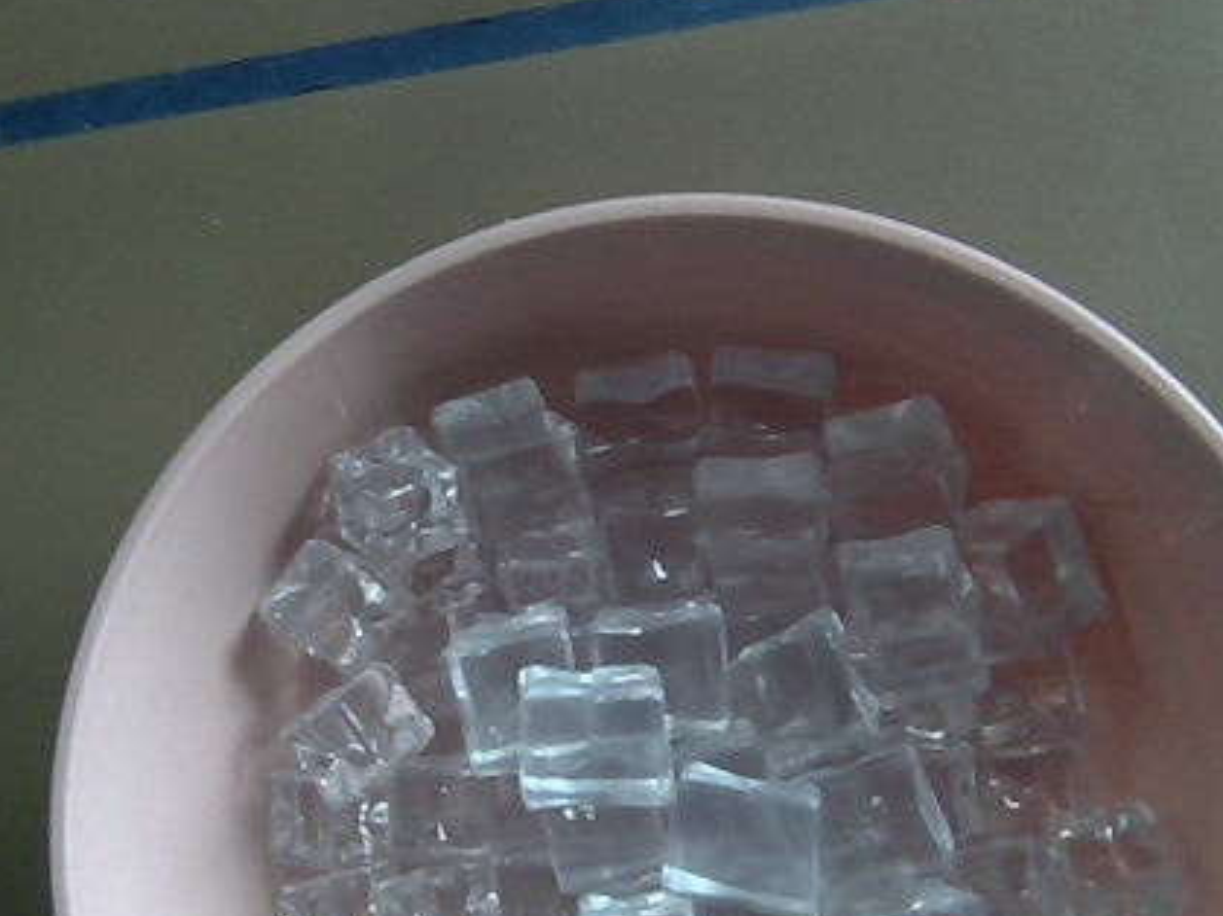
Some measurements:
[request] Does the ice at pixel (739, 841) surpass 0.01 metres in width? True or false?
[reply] True
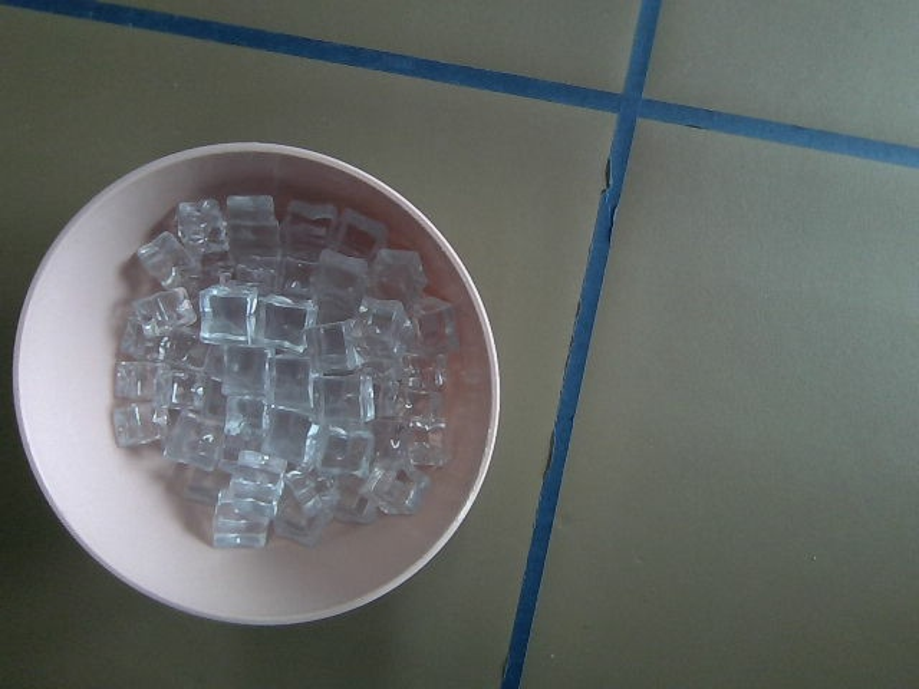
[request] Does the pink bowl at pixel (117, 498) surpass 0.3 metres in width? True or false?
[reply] False
